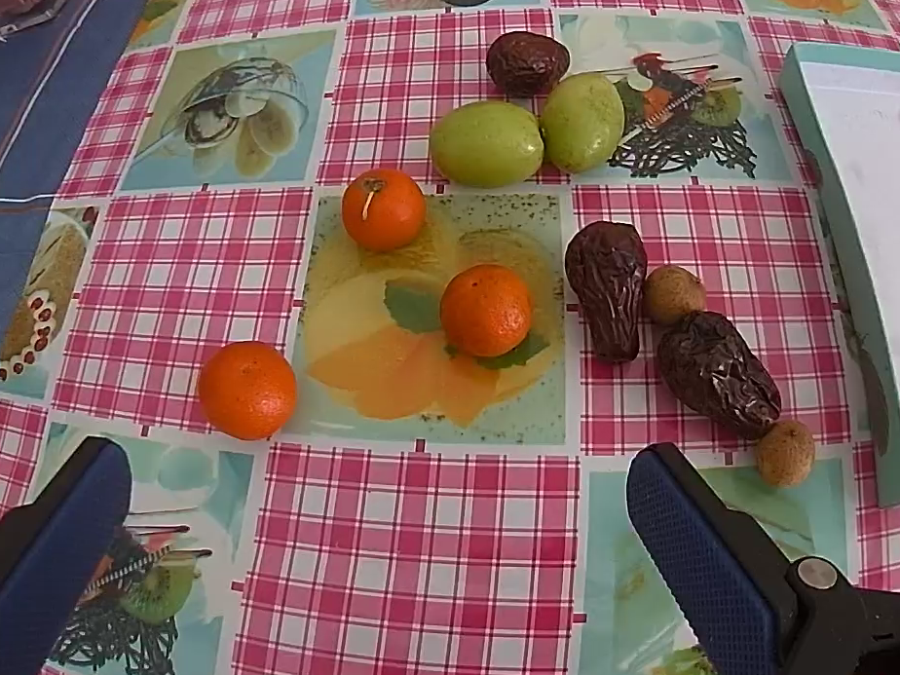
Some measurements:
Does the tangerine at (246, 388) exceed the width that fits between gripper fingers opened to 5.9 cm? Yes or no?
no
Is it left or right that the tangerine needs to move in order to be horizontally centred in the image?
right
